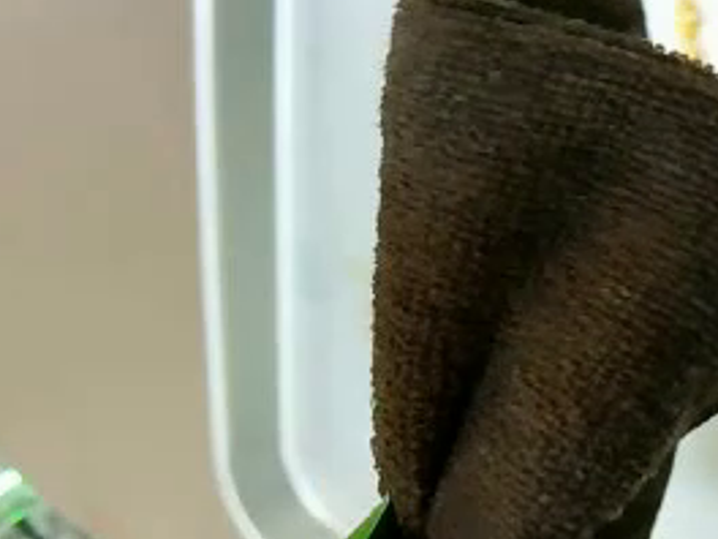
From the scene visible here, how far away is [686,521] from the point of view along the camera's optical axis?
0.301m

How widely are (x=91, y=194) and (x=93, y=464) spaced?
0.176m

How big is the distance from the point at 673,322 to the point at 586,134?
0.077 feet

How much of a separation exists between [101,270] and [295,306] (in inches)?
5.67

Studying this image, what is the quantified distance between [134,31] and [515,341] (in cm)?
34.0

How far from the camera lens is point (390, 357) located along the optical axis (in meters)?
0.125

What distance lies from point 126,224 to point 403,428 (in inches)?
14.18

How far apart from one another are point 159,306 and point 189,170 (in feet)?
0.255

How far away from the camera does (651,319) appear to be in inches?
4.18

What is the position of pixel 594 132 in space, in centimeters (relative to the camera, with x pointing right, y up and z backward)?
(2.7, 1.6, -11.0)

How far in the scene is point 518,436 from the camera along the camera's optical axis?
0.112 metres

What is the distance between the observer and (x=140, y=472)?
0.525m

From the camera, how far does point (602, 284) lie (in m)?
0.109

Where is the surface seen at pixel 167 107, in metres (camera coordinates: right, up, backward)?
(-0.082, 0.069, -0.416)

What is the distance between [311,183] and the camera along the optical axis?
0.366 meters

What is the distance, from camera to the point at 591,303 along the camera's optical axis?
0.109 metres

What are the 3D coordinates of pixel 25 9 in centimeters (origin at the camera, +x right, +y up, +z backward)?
(-16.9, 12.9, -47.2)

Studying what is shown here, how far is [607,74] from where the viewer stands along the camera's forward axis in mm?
109
